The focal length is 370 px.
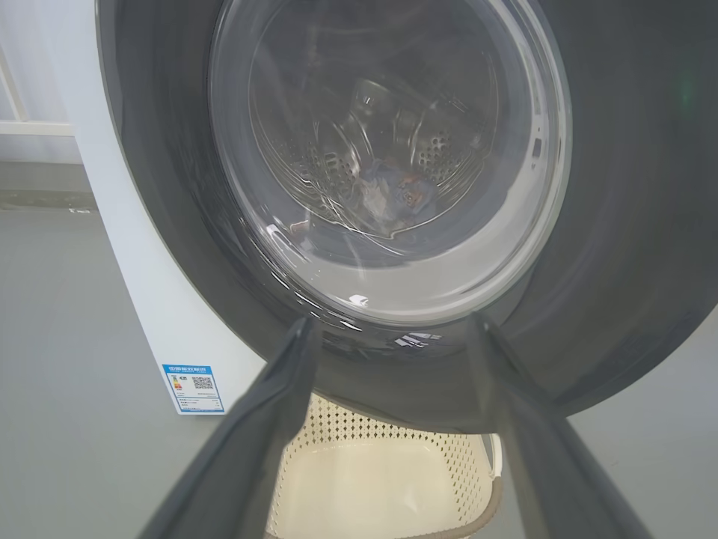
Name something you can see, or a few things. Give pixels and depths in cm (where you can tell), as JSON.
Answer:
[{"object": "blue label", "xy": [192, 388], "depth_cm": 55.9}, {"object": "door glass", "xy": [393, 194]}]

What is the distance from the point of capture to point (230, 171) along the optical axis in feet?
1.251

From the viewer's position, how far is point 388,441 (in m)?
0.565

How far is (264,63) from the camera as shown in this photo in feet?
1.114

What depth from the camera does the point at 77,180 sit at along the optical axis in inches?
40.54

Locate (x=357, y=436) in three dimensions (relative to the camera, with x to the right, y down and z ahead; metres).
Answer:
(-0.001, 0.256, 0.564)

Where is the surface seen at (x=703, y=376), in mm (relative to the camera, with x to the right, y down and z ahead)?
(724, 228, 671)

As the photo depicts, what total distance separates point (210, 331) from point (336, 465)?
0.265 meters

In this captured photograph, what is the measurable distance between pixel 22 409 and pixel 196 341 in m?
0.367

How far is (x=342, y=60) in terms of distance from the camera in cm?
33.6

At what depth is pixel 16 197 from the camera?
1008 millimetres

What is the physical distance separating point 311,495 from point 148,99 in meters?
0.502

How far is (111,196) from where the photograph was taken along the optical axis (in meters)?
0.399

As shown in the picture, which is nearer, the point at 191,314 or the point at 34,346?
the point at 191,314

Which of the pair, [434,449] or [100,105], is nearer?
[100,105]

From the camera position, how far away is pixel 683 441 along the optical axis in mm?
548

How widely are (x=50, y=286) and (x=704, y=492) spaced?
124.7 cm
